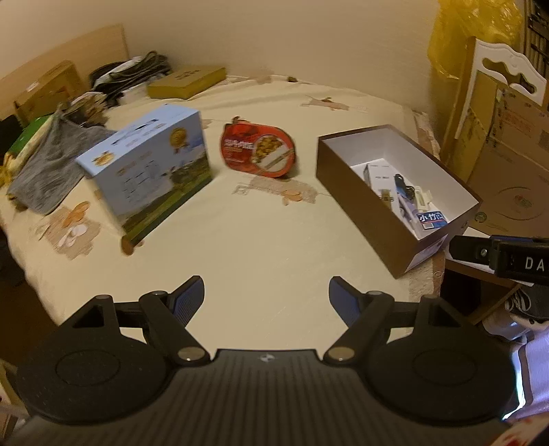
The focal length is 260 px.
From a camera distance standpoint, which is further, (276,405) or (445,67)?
(445,67)

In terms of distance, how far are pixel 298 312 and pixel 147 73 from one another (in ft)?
4.92

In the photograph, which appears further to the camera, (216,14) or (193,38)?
(193,38)

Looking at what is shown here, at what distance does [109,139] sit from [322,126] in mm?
686

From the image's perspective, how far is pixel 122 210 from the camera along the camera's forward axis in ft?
1.51

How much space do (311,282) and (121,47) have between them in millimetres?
2044

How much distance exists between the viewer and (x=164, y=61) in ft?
4.33

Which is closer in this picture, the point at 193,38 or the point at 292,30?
the point at 292,30

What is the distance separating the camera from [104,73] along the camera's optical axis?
1.24m

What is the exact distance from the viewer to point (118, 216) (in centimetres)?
45.9

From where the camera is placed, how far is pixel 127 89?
1147mm

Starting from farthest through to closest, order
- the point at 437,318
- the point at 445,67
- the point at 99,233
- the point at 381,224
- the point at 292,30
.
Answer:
the point at 292,30, the point at 445,67, the point at 99,233, the point at 381,224, the point at 437,318

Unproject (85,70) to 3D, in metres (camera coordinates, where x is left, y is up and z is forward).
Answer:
(1.235, 1.007, 1.193)

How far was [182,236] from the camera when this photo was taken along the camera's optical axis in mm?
541

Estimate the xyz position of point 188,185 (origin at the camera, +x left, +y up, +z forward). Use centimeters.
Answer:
(19.0, 7.9, 60.0)

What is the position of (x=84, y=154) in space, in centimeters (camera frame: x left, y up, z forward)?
(38.3, 13.3, 42.7)

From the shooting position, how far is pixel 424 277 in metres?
0.44

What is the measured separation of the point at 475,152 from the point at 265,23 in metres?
1.12

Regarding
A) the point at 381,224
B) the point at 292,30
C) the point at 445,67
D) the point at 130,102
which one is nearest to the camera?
the point at 381,224

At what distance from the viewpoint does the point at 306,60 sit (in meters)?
1.09

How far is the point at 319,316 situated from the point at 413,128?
2.748 ft

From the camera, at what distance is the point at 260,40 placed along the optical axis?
1.10 metres

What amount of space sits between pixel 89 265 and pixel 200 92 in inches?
39.90
